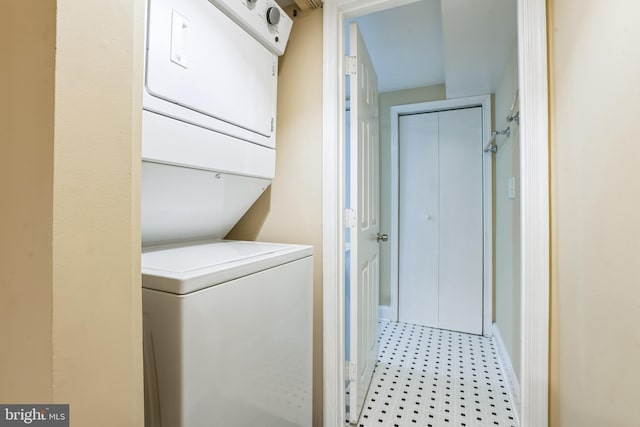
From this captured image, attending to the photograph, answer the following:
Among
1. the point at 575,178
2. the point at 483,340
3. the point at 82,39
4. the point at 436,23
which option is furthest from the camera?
the point at 483,340

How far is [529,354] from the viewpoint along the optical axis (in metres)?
1.16

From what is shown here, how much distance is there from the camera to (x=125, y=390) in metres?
0.49

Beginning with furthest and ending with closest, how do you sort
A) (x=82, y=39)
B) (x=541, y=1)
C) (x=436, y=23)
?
(x=436, y=23), (x=541, y=1), (x=82, y=39)

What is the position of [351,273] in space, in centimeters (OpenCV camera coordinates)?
(17, 32, 157)

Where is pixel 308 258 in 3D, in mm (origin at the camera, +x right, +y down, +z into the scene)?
(-50, 195, 1265)

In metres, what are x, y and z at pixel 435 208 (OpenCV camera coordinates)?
(1.16, -0.05, 2.94)

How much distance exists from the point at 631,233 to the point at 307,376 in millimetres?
1162

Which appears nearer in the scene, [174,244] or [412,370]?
[174,244]

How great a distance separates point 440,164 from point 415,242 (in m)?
0.82

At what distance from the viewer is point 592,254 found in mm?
841

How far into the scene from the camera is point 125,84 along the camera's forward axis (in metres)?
0.50

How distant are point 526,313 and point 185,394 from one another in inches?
49.0

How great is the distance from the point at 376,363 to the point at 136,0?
2443 millimetres

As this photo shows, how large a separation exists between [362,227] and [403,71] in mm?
1738

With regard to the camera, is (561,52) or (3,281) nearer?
(3,281)

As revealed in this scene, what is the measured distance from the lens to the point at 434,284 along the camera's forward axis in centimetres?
294

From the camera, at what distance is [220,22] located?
1.09 m

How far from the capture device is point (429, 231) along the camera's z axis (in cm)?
297

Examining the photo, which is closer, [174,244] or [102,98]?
[102,98]

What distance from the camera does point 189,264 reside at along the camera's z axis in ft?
2.77

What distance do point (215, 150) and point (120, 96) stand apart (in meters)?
0.60

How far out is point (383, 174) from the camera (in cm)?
314
